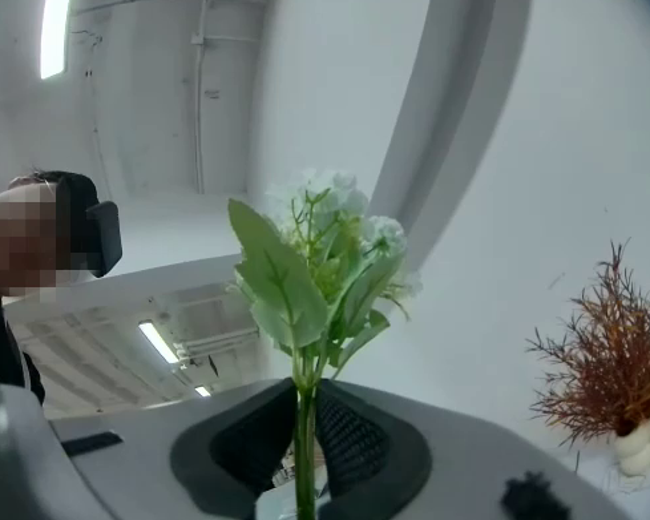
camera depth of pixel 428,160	0.514 metres
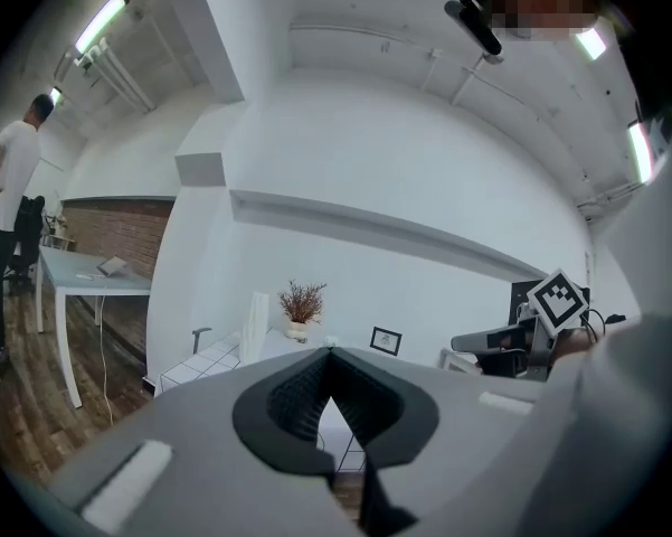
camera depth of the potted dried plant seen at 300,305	0.735 metres
